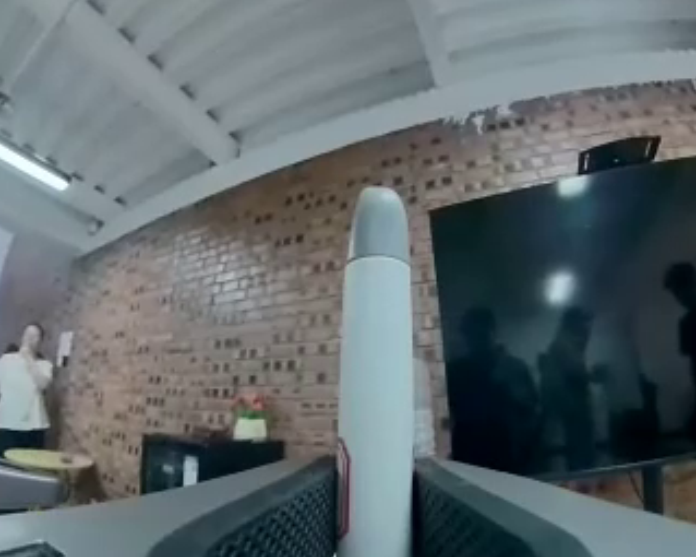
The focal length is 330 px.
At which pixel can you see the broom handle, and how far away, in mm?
(376, 365), 95 mm

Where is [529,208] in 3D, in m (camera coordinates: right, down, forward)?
(0.476, -0.188, 0.788)

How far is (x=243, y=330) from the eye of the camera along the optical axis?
1.610 metres

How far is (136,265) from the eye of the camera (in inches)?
91.25

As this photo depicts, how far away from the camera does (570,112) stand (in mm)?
1245

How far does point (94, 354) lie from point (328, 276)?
2.099 meters

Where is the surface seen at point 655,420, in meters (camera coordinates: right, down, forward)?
(0.649, 0.305, 0.498)

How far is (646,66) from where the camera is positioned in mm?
1133

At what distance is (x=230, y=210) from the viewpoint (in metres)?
1.993

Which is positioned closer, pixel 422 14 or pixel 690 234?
pixel 690 234

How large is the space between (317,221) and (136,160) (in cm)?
191.2

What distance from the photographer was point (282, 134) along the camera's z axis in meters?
2.216

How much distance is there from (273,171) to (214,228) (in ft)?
1.663

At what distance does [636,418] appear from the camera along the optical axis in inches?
20.52

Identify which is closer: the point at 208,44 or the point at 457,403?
the point at 457,403

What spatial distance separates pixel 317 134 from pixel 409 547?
2056 mm

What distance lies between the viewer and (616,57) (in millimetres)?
1228

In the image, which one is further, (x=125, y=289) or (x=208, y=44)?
(x=125, y=289)
